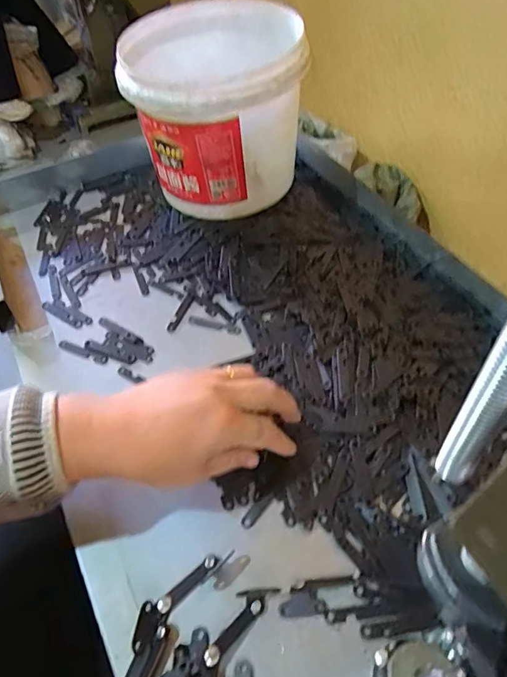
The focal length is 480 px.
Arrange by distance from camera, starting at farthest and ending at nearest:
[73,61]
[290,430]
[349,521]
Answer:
[73,61] → [290,430] → [349,521]

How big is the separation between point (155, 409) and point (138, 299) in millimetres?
208

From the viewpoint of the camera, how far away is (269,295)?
466mm

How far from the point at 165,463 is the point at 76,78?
2.352 metres

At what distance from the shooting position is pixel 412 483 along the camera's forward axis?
0.343 meters

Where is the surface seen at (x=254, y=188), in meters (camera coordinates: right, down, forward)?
(0.001, -0.162, 0.520)

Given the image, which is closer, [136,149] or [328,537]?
[328,537]

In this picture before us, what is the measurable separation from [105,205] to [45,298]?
15.3cm

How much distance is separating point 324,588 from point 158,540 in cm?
11.5

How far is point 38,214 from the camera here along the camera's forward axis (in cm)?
56.0

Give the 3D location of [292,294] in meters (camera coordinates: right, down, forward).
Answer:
(0.038, -0.043, 0.466)

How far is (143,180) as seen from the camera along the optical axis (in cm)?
59.8

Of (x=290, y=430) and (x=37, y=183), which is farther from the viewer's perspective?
(x=37, y=183)

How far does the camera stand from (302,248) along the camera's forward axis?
0.501 metres

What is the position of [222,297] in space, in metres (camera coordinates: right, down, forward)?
(-0.031, -0.041, 0.471)

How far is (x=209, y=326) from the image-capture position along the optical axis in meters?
0.454

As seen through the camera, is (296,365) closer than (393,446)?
No

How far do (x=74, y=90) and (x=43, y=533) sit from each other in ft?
7.484

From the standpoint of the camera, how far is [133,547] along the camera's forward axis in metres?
0.325

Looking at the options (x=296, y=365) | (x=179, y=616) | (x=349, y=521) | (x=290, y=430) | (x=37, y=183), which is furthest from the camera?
(x=37, y=183)

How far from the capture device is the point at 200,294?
47.4cm

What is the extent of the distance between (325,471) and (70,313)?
28.5 centimetres

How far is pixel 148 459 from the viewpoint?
28.7cm
